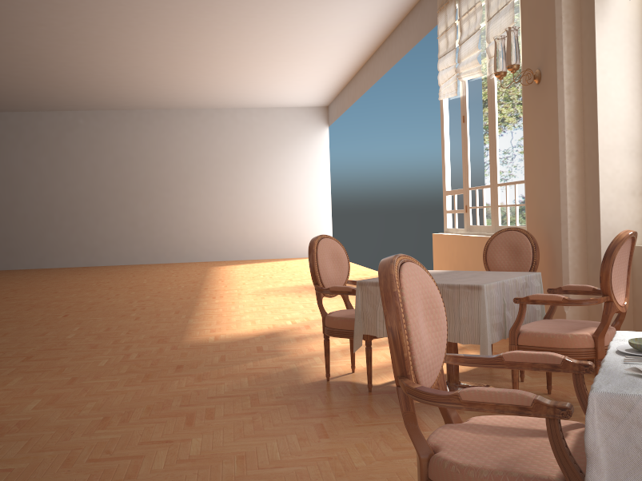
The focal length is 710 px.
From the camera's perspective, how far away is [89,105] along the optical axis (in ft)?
56.9

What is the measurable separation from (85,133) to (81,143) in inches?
10.2

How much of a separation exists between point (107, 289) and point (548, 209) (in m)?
8.41

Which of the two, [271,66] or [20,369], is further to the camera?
[271,66]

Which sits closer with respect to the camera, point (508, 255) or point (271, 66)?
point (508, 255)

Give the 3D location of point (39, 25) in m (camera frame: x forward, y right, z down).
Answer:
(10.26, -4.11, -3.15)

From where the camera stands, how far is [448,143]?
8481 mm

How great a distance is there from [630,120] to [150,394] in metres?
3.41

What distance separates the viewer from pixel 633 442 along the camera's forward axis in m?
1.39

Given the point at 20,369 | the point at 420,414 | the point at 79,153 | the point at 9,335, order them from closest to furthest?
the point at 420,414
the point at 20,369
the point at 9,335
the point at 79,153

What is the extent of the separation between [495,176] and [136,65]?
8429 millimetres

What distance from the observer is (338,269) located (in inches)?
184

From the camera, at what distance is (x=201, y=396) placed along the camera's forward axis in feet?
13.9

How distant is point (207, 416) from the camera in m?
3.79

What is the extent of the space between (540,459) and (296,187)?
677 inches

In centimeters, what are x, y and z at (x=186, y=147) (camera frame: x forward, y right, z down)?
(1839, -350, -243)

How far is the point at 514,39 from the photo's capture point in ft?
15.3

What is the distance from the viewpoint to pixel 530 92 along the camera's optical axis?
16.4 ft

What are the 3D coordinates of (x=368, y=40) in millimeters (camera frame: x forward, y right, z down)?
(11913, 792, -3370)

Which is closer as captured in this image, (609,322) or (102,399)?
(609,322)

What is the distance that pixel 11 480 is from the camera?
115 inches

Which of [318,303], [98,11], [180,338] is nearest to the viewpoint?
[318,303]

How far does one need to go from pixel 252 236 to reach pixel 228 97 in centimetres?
375
